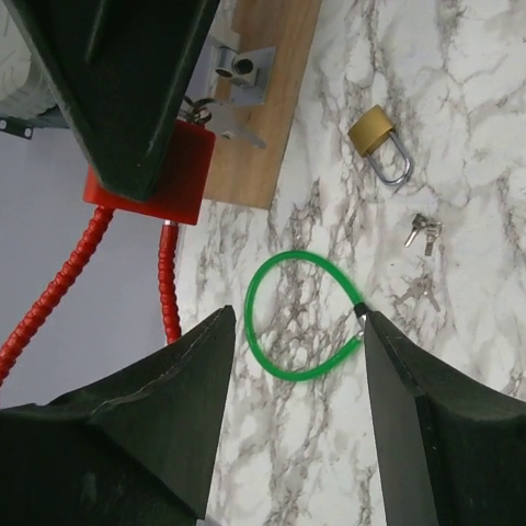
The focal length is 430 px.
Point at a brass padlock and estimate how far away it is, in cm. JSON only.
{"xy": [367, 134], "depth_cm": 56.1}
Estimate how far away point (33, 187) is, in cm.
64.6
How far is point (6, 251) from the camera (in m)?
0.625
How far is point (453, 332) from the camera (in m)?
0.471
